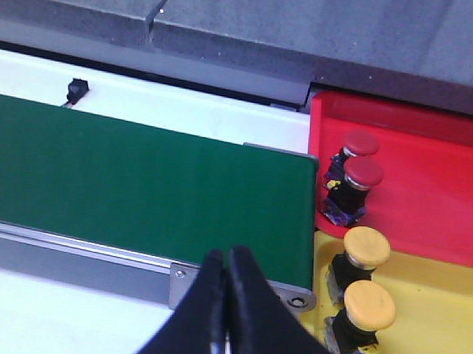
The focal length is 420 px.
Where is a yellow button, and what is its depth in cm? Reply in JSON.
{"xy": [369, 304], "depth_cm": 30.7}
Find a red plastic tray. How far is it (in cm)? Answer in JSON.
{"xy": [433, 204], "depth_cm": 48.5}
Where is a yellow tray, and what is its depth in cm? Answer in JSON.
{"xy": [442, 337], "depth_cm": 37.0}
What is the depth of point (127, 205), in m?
0.351
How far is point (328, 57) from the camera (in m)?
0.521
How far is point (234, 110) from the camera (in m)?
0.583
